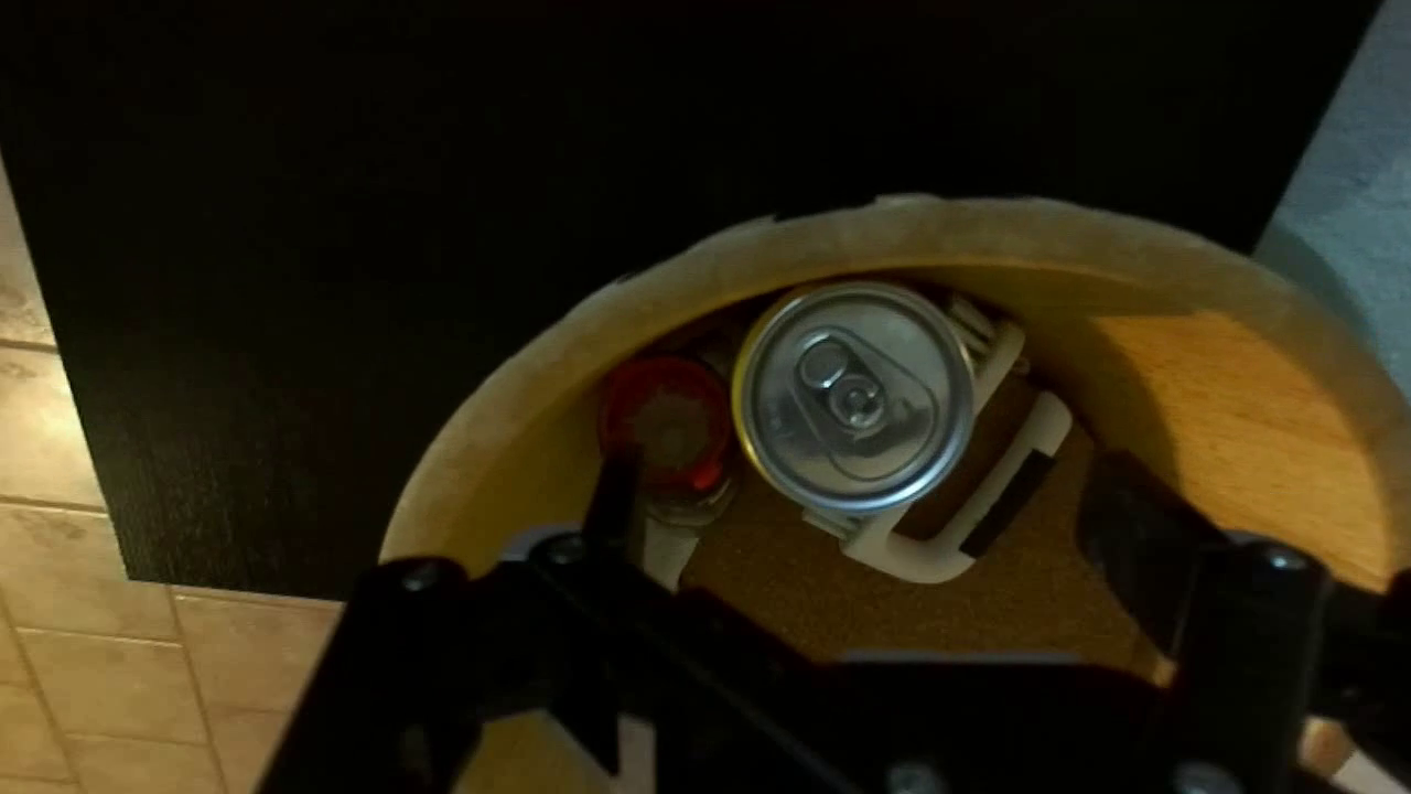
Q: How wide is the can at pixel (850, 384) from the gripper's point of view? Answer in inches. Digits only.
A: 2.2
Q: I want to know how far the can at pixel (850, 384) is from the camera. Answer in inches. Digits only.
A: 7.3
